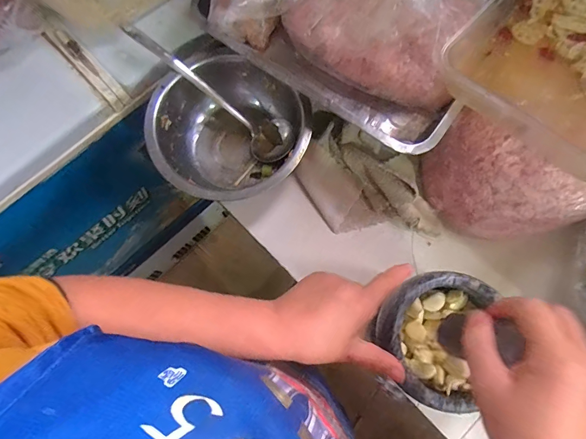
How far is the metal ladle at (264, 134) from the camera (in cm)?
55.7
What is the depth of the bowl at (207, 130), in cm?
56.0
